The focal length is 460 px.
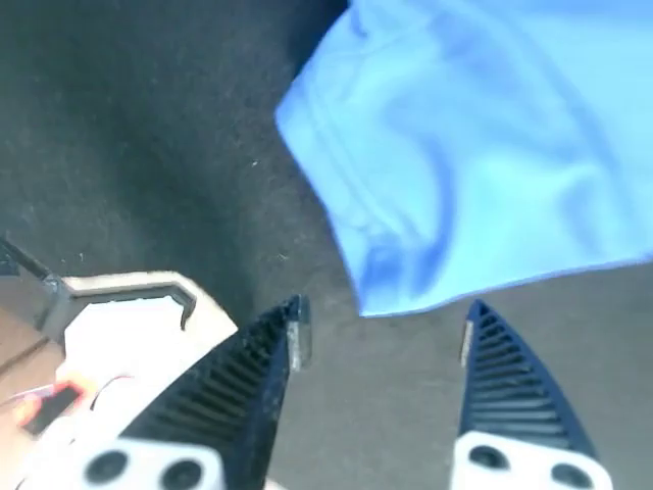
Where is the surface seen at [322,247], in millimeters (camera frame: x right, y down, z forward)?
(-6, 1, 199)

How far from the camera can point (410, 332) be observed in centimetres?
21.9

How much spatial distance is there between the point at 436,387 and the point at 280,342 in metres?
0.149

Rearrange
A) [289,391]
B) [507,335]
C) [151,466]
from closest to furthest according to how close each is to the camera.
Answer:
[151,466]
[507,335]
[289,391]

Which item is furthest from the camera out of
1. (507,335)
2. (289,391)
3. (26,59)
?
(289,391)

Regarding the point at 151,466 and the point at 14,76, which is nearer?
the point at 151,466

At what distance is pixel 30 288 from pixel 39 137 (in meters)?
0.082

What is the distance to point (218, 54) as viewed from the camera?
0.164 meters

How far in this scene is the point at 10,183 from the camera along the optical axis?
0.653 feet

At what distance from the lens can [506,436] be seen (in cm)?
8.2

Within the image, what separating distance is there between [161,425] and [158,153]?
0.129 m

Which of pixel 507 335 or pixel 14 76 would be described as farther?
pixel 14 76

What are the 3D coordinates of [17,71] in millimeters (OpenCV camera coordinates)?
(-121, -66, 174)

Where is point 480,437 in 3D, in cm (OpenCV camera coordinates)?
(2.4, 3.3, 7.9)

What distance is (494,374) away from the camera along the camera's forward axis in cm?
9.7

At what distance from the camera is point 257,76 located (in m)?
0.166

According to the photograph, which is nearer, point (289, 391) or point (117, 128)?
point (117, 128)

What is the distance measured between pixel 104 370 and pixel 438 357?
0.178m

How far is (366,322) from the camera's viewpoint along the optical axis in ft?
0.717

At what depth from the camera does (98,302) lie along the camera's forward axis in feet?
0.752

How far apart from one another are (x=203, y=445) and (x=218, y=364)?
0.021 m

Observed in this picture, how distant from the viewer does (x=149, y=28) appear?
0.162 meters

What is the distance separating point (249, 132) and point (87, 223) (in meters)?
0.089
